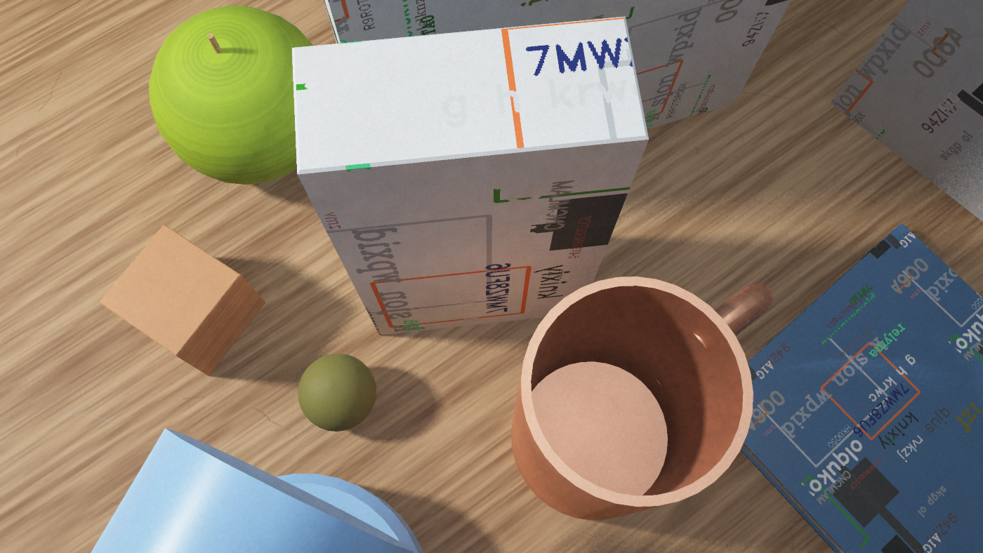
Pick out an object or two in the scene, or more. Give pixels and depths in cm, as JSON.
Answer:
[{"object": "box", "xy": [470, 165], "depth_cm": 21.6}, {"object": "block", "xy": [184, 300], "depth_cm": 33.1}]

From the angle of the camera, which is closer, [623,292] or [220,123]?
[623,292]

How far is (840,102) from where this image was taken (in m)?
0.40

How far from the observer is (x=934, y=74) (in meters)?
0.34

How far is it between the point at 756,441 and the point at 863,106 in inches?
6.63

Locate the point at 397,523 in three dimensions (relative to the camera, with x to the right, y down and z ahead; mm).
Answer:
(-36, 93, 312)

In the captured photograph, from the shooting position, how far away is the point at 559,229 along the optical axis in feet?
0.88

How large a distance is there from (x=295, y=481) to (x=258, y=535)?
131 millimetres

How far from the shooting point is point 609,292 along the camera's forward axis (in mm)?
261

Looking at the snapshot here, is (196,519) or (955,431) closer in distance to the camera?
(196,519)

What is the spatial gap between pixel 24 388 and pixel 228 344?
9.0cm

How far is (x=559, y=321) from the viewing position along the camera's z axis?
26.4cm

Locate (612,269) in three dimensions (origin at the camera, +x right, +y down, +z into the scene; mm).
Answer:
(55, -3, 378)

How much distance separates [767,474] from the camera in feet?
1.14

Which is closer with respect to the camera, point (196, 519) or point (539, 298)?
point (196, 519)

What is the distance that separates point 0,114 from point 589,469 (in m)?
0.33

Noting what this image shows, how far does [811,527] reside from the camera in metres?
0.34

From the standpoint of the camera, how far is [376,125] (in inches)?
8.40
